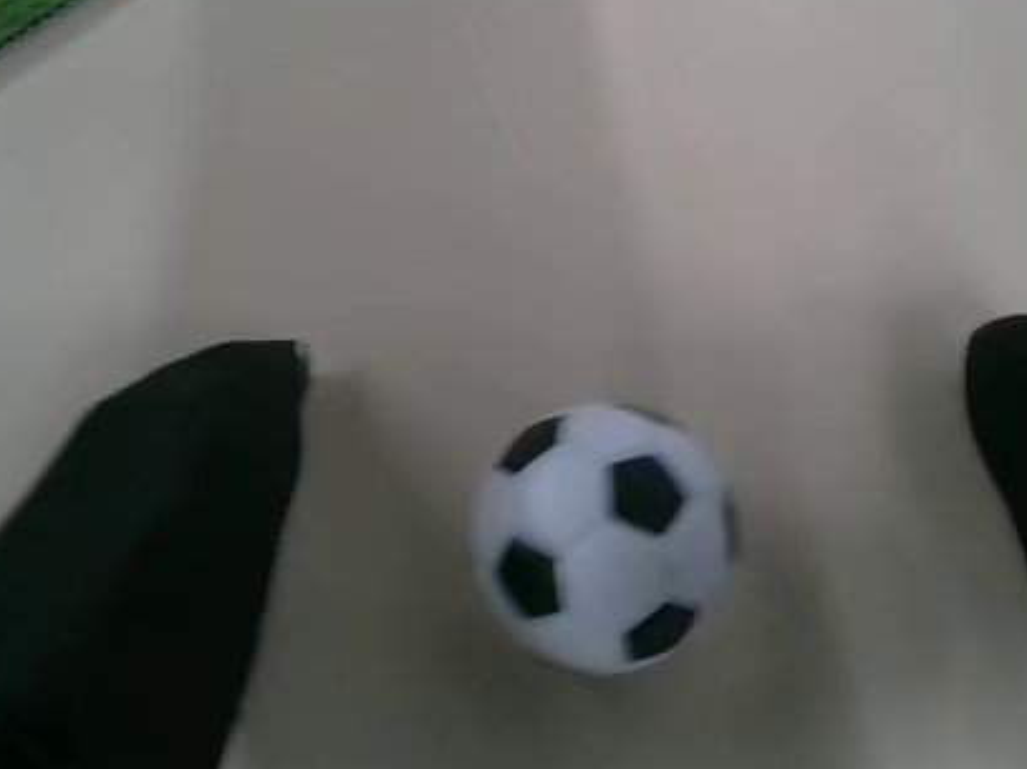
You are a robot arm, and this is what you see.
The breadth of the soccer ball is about 0.021 meters.
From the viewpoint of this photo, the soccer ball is 0.079 meters away.
